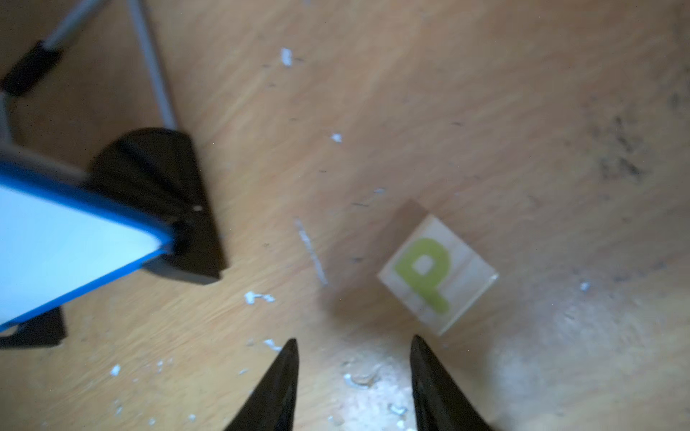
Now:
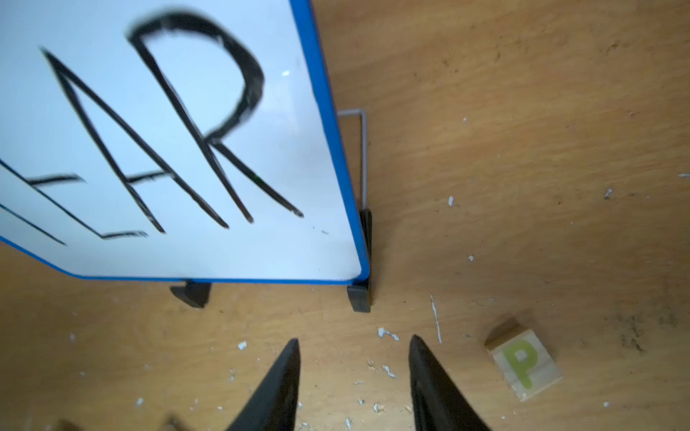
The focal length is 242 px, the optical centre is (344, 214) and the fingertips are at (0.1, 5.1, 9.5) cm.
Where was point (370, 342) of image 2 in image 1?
[241, 316]
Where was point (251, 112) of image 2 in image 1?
out of view
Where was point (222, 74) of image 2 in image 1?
out of view
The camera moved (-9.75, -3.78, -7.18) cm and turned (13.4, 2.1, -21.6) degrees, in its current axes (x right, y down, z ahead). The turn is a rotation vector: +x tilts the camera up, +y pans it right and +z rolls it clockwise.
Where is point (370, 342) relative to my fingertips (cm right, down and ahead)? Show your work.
Same point in image 1: (241, 316)
Lens distortion: small
Corrected for the turn = (241, 316) rotated by (-13.4, -2.1, 21.6) degrees = (171, 336)
Parallax in x = 171 - 370 = -199 px
Pixels from centre = 171 - 344 = -173 px
Depth = (focal length * move right - pixels from centre * move ahead) / parallax = (242 * (-9.75) - (-173) * (-7.18)) / (-199) = (-2359.5 - 1242.14) / (-199) = -3601.64 / (-199) = 18.1 cm
Right of the camera ~ 1.9 cm
Down from the camera ~ 8.9 cm
Offset = (right, down, depth) - fingertips = (1.9, 8.9, 18.1) - (0.1, 5.1, 9.5) = (1.8, 3.8, 8.6) cm
Between the fingers? no
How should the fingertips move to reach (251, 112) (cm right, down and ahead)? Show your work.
Same point in image 1: out of view, so can't triangulate
Depth ~ 10.0 cm
Right of the camera ~ -3.9 cm
Down from the camera ~ -4.0 cm
Offset = (right, down, depth) - fingertips = (-3.9, -4.0, 10.0) - (0.1, 5.1, 9.5) = (-4.0, -9.1, 0.5) cm
Between the fingers? no
